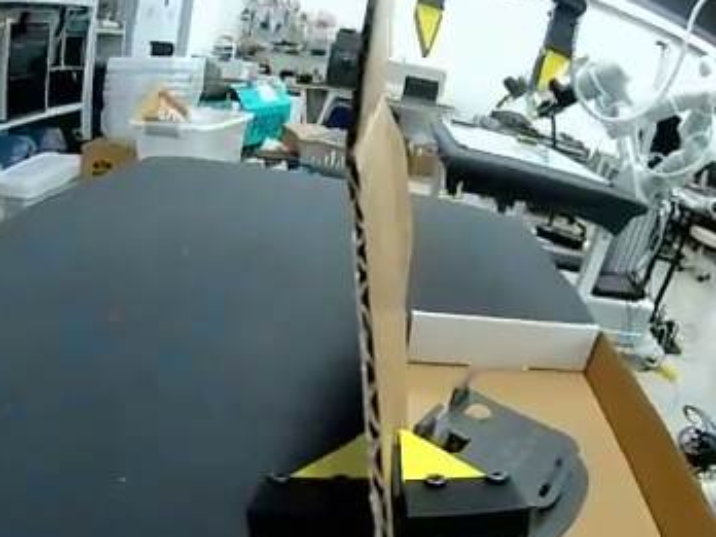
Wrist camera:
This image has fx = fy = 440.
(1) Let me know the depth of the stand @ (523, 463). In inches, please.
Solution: Around 7 in
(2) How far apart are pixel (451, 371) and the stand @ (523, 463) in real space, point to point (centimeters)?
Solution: Around 11 cm
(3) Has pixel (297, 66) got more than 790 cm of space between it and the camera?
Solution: Nope
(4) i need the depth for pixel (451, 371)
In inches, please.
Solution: Around 11 in
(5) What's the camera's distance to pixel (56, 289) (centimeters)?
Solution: Around 29 cm
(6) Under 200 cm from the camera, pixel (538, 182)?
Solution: Yep
